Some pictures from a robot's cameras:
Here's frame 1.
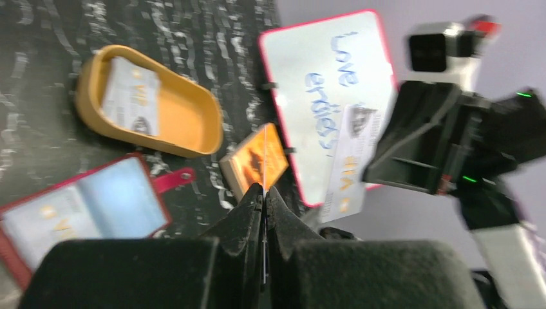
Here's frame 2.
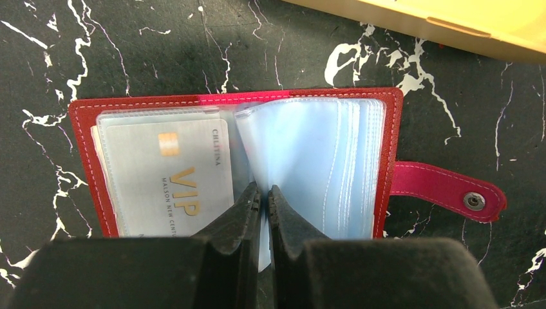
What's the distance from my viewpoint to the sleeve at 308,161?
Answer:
14.4 cm
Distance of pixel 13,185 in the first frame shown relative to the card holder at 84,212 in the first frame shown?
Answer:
6.3 cm
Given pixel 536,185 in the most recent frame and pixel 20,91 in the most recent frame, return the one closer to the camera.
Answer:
pixel 20,91 in the most recent frame
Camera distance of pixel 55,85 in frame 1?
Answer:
28.7 cm
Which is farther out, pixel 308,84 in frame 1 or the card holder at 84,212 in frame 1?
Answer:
pixel 308,84 in frame 1
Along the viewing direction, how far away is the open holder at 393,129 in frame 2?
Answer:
14.6 cm
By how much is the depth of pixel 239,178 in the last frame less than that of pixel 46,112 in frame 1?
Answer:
12.8 cm
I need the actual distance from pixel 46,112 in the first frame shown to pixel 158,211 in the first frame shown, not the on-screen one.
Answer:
16.0 cm
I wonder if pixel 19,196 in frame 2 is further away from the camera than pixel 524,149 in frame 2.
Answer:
nope
